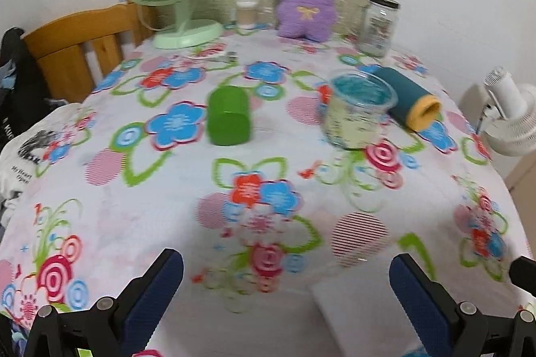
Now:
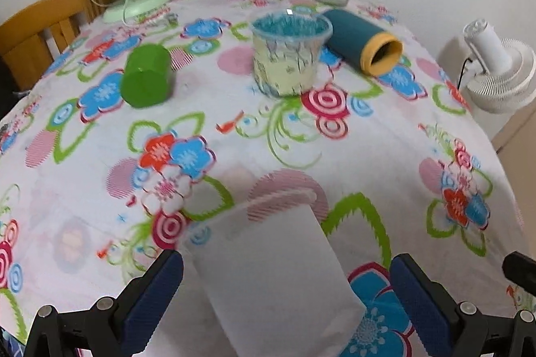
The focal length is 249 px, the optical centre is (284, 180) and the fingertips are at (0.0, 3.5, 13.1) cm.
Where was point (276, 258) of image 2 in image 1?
[359, 282]
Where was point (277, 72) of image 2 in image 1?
[350, 129]
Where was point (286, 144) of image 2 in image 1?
[356, 191]
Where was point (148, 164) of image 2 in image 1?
[240, 200]
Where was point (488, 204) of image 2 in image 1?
[504, 240]
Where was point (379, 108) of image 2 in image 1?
[422, 161]
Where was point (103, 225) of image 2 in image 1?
[196, 253]
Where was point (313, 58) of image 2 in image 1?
[379, 120]
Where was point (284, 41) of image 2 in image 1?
[360, 105]
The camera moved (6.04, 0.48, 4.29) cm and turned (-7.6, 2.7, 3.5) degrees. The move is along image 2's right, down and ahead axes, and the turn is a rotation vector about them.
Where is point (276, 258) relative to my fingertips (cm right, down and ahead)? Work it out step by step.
Same point in image 1: (359, 282)
Lens distortion: too large to triangulate
Depth ≈ 15.1 cm
Right of the camera ≈ -0.5 cm
Down from the camera ≈ 4.9 cm
From the fingertips = (right, down, depth) - fingertips = (-0.5, 4.9, 15.1) - (0.0, 3.5, 13.1) = (-0.5, 1.4, 2.0) cm
Would closing now pinch that exact spot? no
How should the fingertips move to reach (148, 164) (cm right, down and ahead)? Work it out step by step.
Same point in image 1: (240, 200)
Lens distortion: too large to triangulate
Depth ≈ 18.4 cm
Right of the camera ≈ -11.3 cm
Down from the camera ≈ -1.4 cm
From the fingertips = (right, down, depth) - fingertips = (-11.3, -1.4, 18.4) - (0.0, 3.5, 13.1) = (-11.3, -4.9, 5.3) cm
Would closing now pinch that exact spot? no
